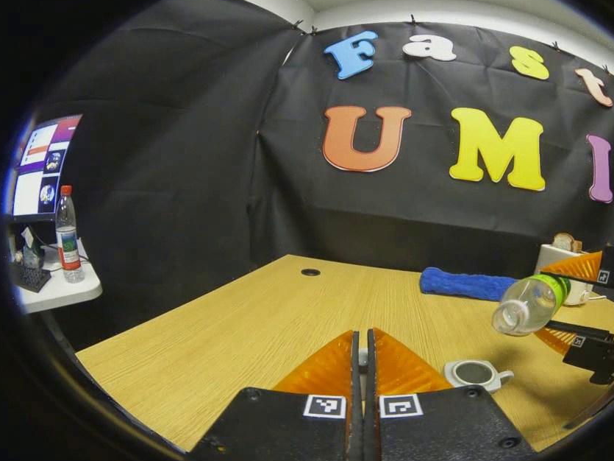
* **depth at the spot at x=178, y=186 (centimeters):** 69.7
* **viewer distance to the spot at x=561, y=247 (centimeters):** 34.3
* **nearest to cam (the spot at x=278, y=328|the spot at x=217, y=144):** spot at x=278, y=328
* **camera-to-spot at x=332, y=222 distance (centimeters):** 79.4
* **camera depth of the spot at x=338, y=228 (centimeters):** 78.4
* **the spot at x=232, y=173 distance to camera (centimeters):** 84.1
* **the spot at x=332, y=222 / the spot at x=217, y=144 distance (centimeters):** 53.5
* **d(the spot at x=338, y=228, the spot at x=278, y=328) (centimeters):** 50.5
